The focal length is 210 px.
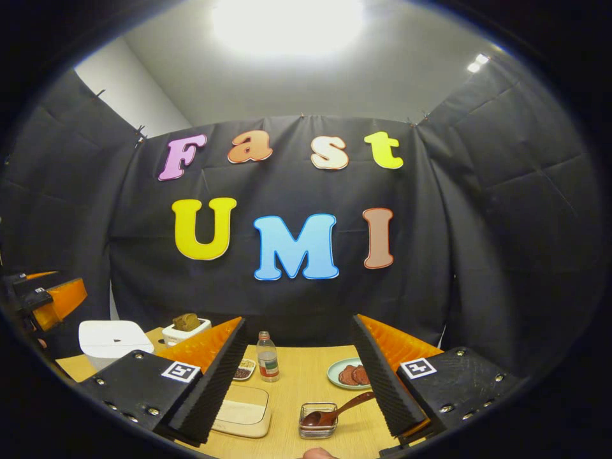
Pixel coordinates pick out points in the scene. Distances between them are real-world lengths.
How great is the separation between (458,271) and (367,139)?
0.872 metres

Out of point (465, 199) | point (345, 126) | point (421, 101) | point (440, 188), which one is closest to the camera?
point (465, 199)

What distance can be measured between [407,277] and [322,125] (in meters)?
0.992

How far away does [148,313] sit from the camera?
0.722 meters

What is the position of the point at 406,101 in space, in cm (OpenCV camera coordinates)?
(106.8, -151.3, 153.2)

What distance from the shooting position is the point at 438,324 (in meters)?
0.727

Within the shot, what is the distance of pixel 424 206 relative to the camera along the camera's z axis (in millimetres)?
859

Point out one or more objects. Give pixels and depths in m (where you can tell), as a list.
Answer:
- mint-green plate [337, 370]: 0.529 m
- dark brown wooden spoon [329, 417]

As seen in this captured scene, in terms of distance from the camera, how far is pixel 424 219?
846mm

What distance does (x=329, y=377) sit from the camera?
475 mm

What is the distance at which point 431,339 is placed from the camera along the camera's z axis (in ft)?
2.353

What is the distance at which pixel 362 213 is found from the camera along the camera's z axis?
0.877m

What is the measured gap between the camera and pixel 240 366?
529 millimetres

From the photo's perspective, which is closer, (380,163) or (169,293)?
(169,293)

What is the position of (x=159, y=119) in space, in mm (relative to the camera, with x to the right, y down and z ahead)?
(-1651, -1449, 1534)

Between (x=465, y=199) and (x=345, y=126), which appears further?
(x=345, y=126)

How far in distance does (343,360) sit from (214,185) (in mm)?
1013

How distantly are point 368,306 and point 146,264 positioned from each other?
1090mm
